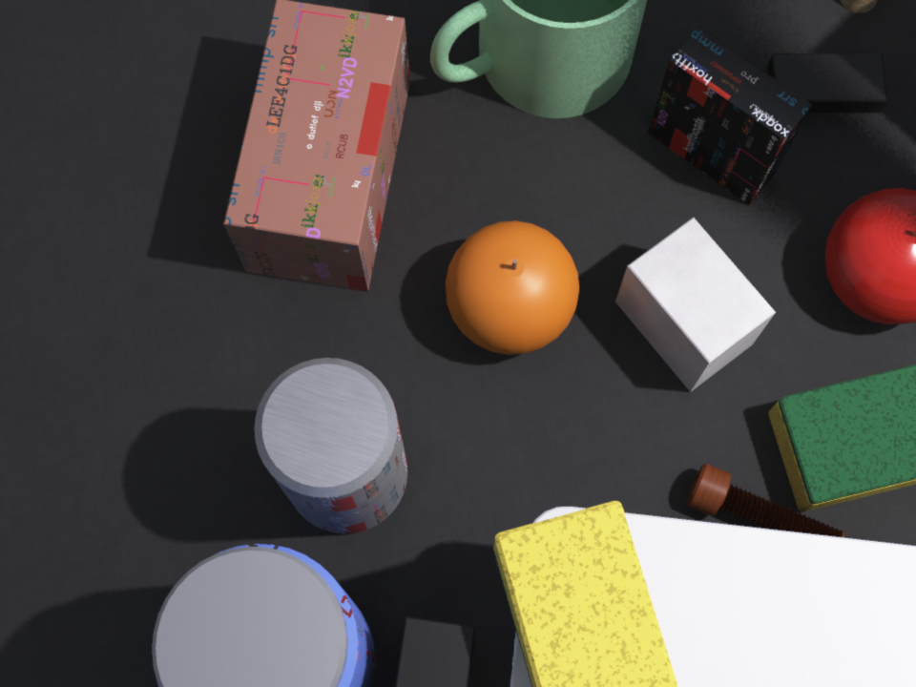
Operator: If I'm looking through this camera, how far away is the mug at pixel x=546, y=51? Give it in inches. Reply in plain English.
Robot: Maybe 28.8 inches.
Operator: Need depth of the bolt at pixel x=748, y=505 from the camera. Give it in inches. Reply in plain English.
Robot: Close to 28.6 inches.
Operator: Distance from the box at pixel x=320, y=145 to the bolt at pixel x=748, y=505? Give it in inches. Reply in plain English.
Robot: Roughly 11.6 inches.
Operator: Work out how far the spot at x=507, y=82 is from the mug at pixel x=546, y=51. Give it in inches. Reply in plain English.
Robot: Roughly 2.4 inches.
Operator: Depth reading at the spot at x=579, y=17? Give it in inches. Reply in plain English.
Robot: 32.3 inches from the camera.
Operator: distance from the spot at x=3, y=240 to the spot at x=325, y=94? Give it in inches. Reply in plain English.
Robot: Around 8.4 inches.
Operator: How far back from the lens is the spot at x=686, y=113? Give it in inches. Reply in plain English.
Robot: Its depth is about 29.6 inches.
